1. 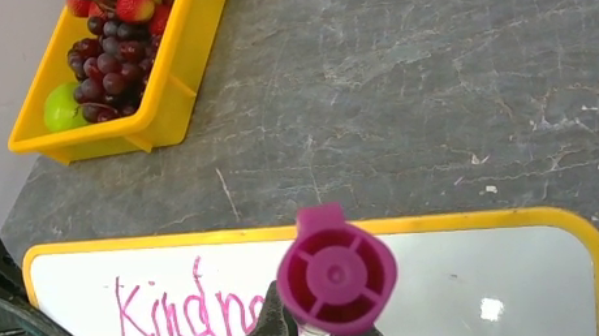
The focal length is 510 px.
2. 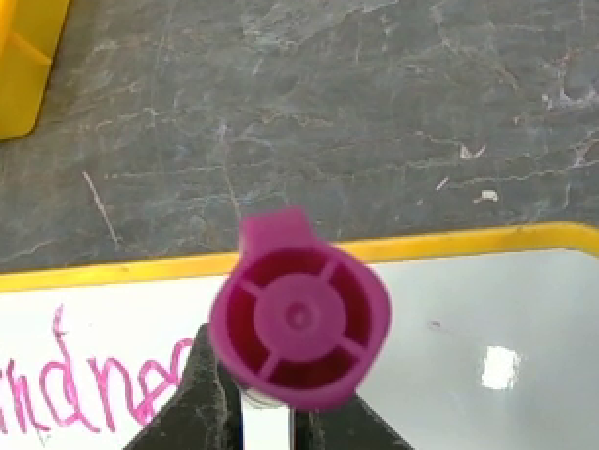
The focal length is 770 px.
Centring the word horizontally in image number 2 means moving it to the right.
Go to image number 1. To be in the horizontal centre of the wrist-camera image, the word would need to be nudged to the right.
